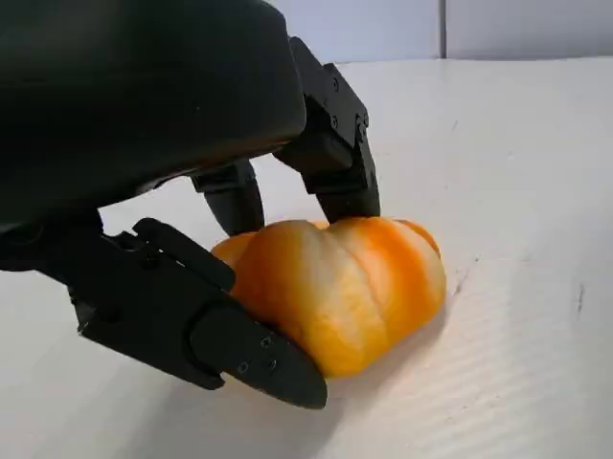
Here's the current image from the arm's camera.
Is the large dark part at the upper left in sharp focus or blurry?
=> Blurry
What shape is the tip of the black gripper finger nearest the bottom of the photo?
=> It is elongated with a rounded end.
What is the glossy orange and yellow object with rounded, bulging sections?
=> It looks like a small bread roll or bun, possibly a toy one.
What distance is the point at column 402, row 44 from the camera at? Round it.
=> 43 centimeters
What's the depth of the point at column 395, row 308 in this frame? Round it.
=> 13 centimeters
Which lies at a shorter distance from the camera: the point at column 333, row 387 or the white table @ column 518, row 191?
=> the point at column 333, row 387
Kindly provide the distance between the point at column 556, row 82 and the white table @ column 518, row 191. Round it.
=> 17 centimeters
